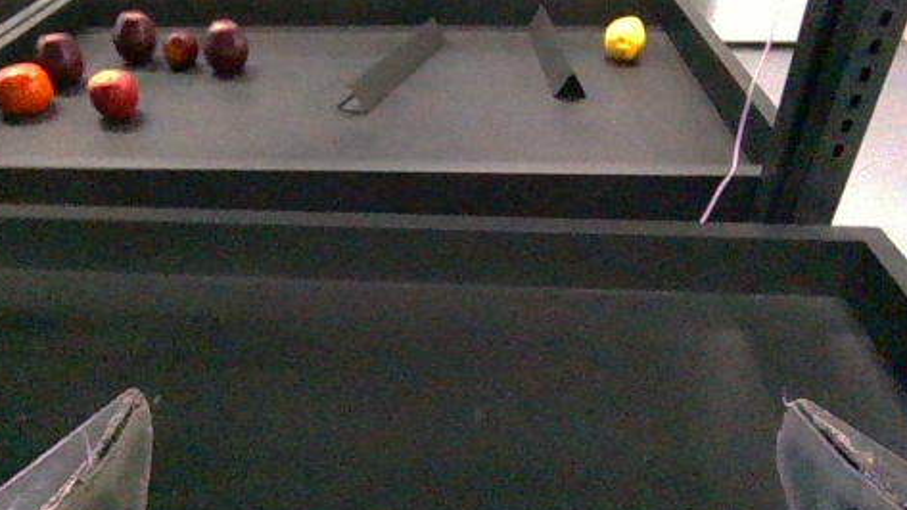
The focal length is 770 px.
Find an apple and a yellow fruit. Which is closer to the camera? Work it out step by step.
Apple: at (114, 89), depth ≈ 115.1 cm
Yellow fruit: at (624, 33), depth ≈ 130.6 cm
Depths: 115.1 < 130.6
Closer to the camera: apple
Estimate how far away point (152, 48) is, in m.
1.382
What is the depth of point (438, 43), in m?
1.422
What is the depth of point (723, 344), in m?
0.716
